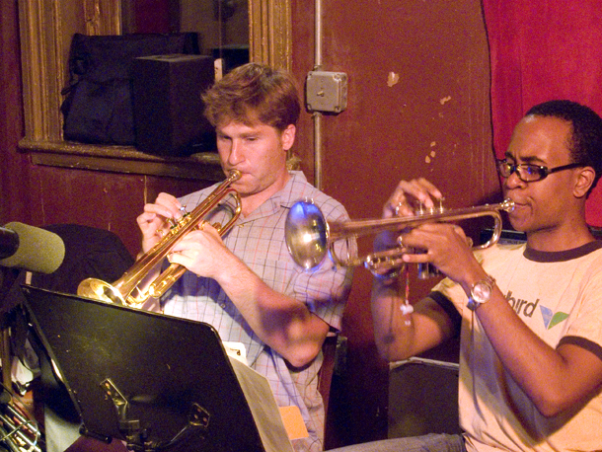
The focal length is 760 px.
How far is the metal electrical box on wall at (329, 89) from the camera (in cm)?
306.1
